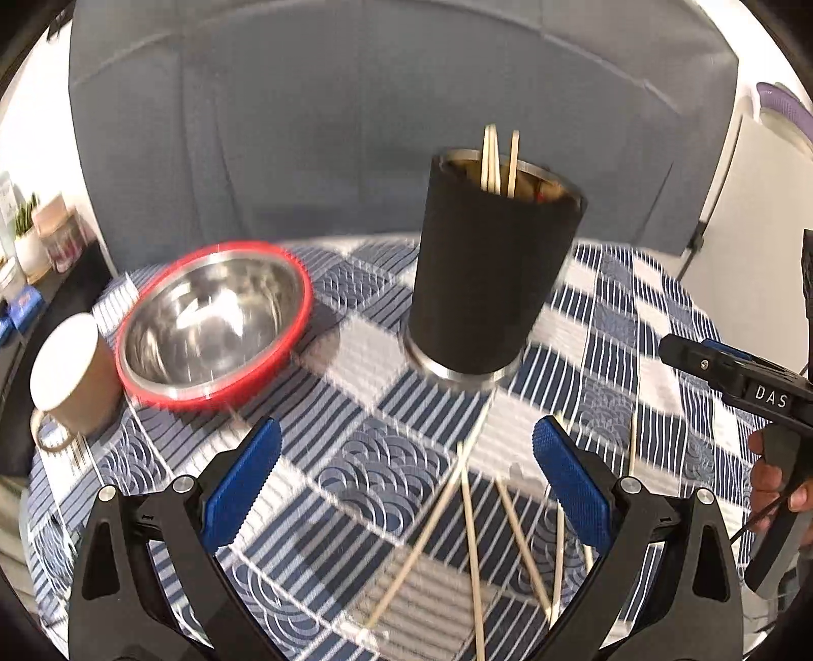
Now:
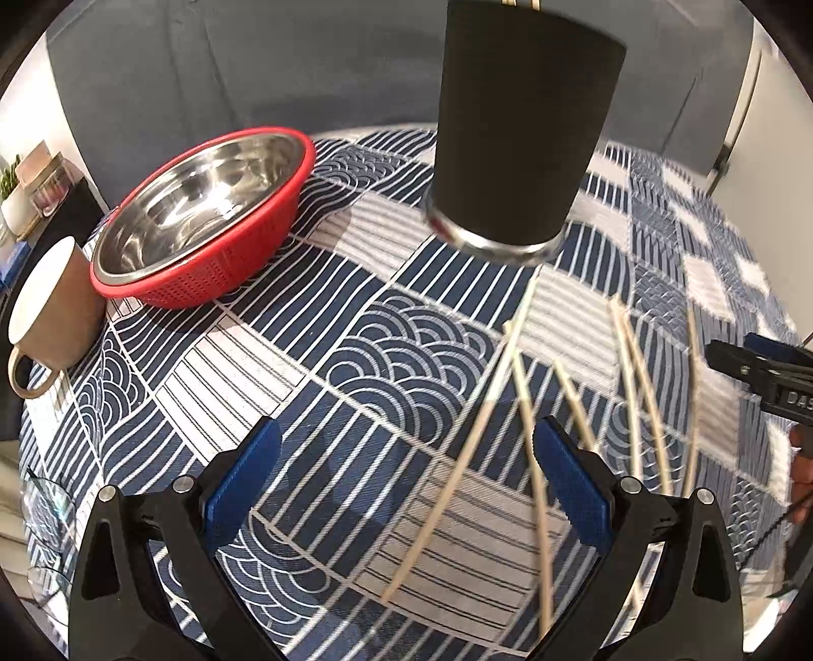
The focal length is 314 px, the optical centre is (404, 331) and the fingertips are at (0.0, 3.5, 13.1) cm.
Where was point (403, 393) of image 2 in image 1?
[375, 497]
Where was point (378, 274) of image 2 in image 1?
[361, 401]
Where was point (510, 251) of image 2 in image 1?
[471, 379]
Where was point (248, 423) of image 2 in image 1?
[258, 511]
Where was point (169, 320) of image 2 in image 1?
[187, 416]
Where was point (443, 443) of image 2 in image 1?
[403, 534]
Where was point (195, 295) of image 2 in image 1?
[212, 403]
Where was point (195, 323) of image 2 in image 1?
[210, 422]
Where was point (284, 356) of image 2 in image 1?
[285, 463]
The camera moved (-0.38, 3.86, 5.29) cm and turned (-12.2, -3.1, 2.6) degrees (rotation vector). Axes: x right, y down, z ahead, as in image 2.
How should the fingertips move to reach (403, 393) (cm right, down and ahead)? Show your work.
In image 1: (375, 497)
Lens distortion: too large to triangulate
Depth ~ 15.2 cm
Right of the camera = (x - centre x) * depth / focal length = (403 - 404) * 15.2 / 314 = 0.0 cm
Down from the camera = (y - centre y) * depth / focal length = (393 - 331) * 15.2 / 314 = 3.0 cm
Offset = (right, down, depth) - fingertips = (0.0, 3.0, 15.2) - (0.0, 3.5, 13.1) = (0.0, -0.5, 2.1) cm
Between the fingers? no
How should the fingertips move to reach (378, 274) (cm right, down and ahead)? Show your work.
In image 1: (361, 401)
Lens distortion: small
Without the rotation = (361, 401) rotated by (12.2, 3.1, -2.6) degrees = (381, 334)
Parallax in y = 334 - 274 = 60 px
Pixels from centre = 334 - 331 = 3 px
Depth = (focal length * move down - pixels from centre * move ahead) / parallax = (314 * 3.86 - 3 * 5.29) / 60 = (1212.04 - 15.87) / 60 = 1196.17 / 60 = 19.9 cm
Right of the camera = (x - centre x) * depth / focal length = (378 - 404) * 19.9 / 314 = -1.6 cm
Down from the camera = (y - centre y) * depth / focal length = (274 - 331) * 19.9 / 314 = -3.6 cm
Offset = (right, down, depth) - fingertips = (-1.6, -3.6, 19.9) - (0.0, 3.5, 13.1) = (-1.6, -7.1, 6.8) cm
Between the fingers? no
